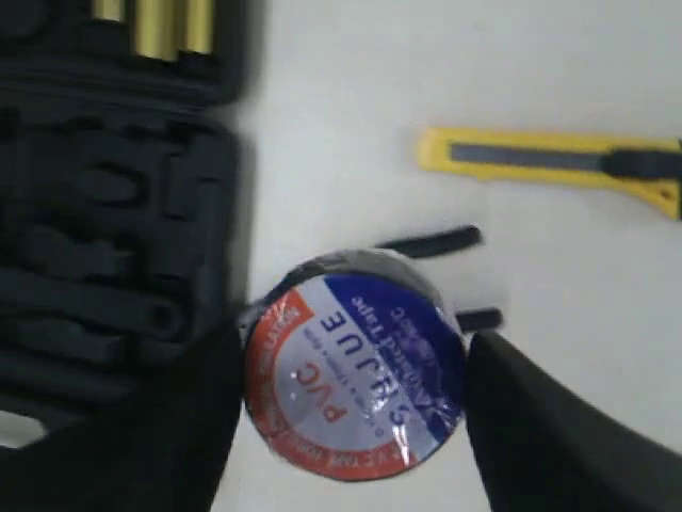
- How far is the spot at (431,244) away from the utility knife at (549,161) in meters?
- The distance separating the spot at (431,244) and the utility knife at (549,161) is roughly 0.072 m.
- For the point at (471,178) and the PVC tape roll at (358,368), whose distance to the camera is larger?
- Of the pair the point at (471,178) and the PVC tape roll at (358,368), the one farther out is the point at (471,178).
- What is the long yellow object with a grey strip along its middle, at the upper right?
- A utility knife
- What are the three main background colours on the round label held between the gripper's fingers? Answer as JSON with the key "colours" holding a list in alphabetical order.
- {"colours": ["blue", "red", "white"]}
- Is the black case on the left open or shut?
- Open
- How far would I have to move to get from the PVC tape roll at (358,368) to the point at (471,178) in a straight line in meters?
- The distance of the PVC tape roll at (358,368) from the point at (471,178) is about 0.185 m.
